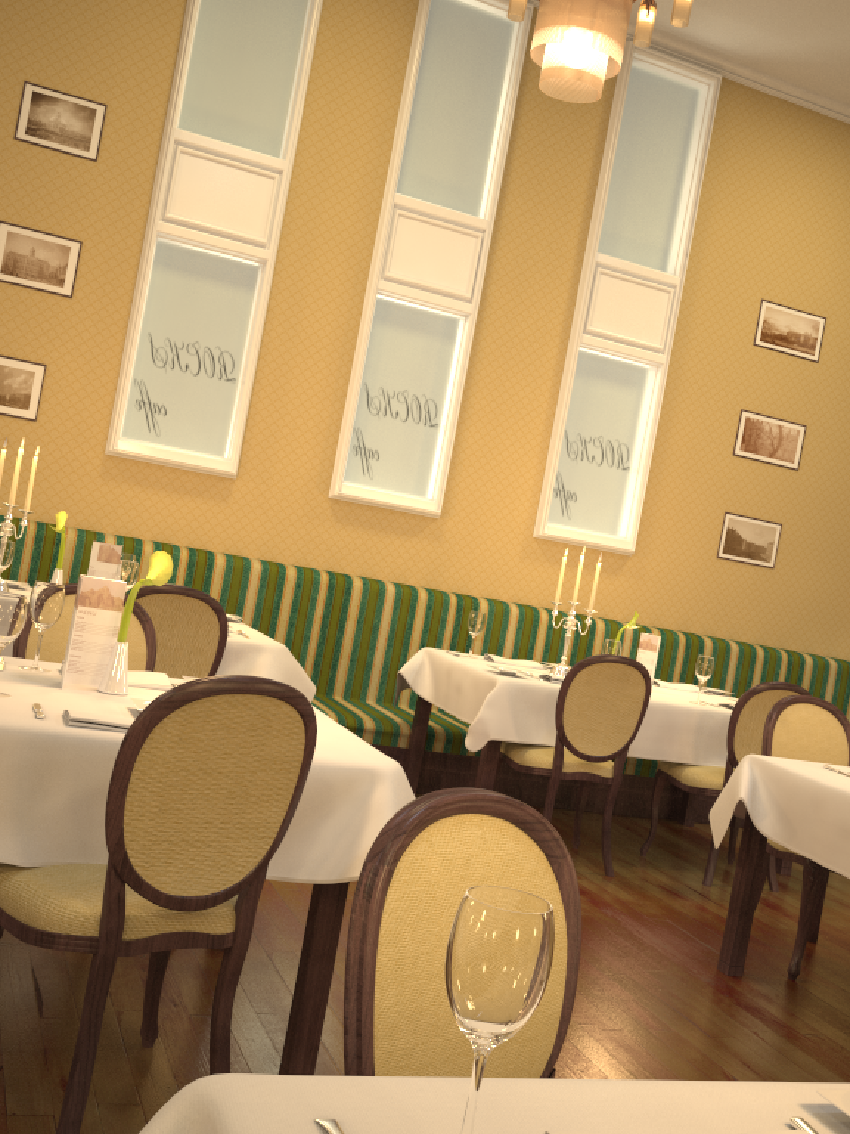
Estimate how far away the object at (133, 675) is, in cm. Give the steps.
Edge pixels: (63, 677), (173, 680)
Physical size ≈ 29.3 cm
Size in pixels = √((173 − 63)² + (680 − 677)²) = 110 px
Focal length ≈ 1310 px
Distance from the camera = focal length × physical size ÷ size in pixels = 1310 × 29.3 ÷ 110 = 348.9 cm
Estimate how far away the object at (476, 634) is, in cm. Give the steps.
Edge pixels: (479, 609), (469, 654)
Physical size ≈ 22.9 cm
Size in pixels = √((479 − 469)² + (654 − 609)²) = 46 px
Distance from the camera = focal length × physical size ÷ size in pixels = 1310 × 22.9 ÷ 46 = 652.2 cm
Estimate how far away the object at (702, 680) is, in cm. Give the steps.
Edge pixels: (705, 654), (698, 703)
Physical size ≈ 23.4 cm
Size in pixels = √((705 − 698)² + (703 − 654)²) = 49 px
Distance from the camera = focal length × physical size ÷ size in pixels = 1310 × 23.4 ÷ 49 = 625.6 cm
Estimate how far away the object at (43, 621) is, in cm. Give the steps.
Edge pixels: (62, 585), (32, 666)
Physical size ≈ 22.6 cm
Size in pixels = √((62 − 32)² + (666 − 585)²) = 86 px
Distance from the camera = focal length × physical size ÷ size in pixels = 1310 × 22.6 ÷ 86 = 344.3 cm
